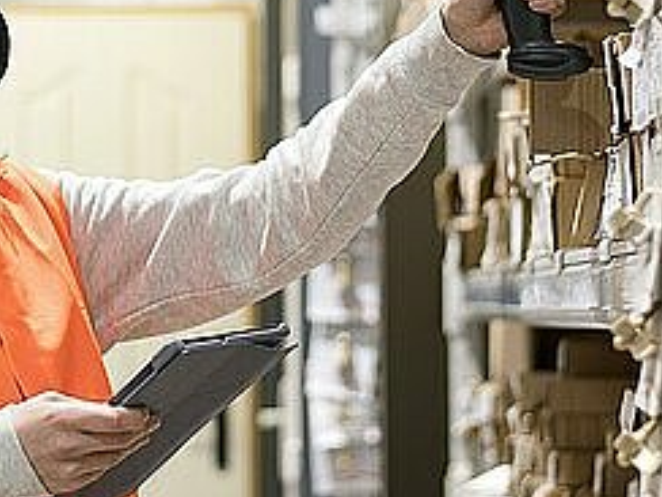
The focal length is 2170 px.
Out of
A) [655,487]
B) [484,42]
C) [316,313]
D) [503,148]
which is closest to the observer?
[655,487]

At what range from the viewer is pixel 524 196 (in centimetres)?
239

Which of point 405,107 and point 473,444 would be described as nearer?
point 405,107

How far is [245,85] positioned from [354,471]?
2.19 feet

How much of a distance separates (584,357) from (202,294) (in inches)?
24.7

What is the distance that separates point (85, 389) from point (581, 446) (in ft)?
2.42

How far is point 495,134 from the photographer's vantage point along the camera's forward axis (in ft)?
11.8

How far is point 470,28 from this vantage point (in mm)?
1772

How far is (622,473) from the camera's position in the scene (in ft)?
7.59

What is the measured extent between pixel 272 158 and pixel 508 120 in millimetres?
571

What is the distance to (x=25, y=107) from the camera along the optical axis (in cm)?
232

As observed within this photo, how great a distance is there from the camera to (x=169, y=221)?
206 centimetres

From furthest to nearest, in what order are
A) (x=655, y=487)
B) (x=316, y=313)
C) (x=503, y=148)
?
(x=316, y=313)
(x=503, y=148)
(x=655, y=487)

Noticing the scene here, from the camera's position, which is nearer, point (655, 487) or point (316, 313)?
point (655, 487)

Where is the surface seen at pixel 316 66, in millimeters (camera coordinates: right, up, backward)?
(-19, 232, -2771)

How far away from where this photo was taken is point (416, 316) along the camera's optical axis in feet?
10.2

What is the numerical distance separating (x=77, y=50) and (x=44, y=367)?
2.33 ft

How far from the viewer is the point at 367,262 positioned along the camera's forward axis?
3.28 m

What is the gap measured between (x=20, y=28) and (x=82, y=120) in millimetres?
125

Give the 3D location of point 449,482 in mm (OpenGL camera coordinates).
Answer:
(185, -366, -3411)

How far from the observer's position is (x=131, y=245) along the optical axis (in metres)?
2.06

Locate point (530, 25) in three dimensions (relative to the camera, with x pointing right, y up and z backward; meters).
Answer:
(0.16, 0.18, -1.72)

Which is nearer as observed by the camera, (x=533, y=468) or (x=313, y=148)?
(x=313, y=148)
